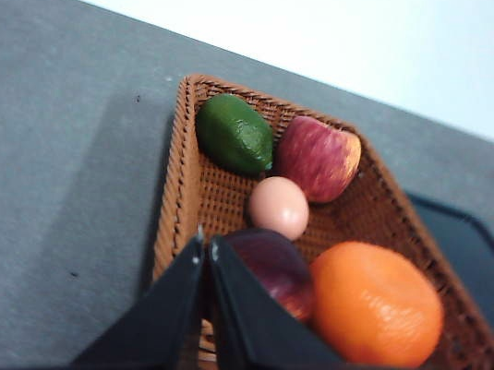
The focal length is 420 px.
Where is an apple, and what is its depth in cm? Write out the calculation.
Position in the image: (317, 158)
Opposite edges: (277, 146), (354, 176)
Apparent size = sqrt((354 - 277)**2 + (176 - 146)**2) = 83 px
Real size ~ 7.0 cm
Distance from the camera = focal length * real size / apparent size = 420 * 7.0 / 83 = 35.4 cm
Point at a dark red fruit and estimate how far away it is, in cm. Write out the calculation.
Position in the image: (276, 274)
Opposite edges: (249, 230), (311, 306)
Apparent size = sqrt((311 - 249)**2 + (306 - 230)**2) = 98 px
Real size ~ 4.9 cm
Distance from the camera = focal length * real size / apparent size = 420 * 4.9 / 98 = 21.0 cm
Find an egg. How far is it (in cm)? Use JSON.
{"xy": [278, 207], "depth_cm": 30.0}
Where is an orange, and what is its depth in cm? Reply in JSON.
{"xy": [377, 302], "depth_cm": 22.2}
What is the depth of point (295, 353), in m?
0.071
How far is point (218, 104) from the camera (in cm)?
37.2
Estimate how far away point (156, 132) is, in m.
0.420
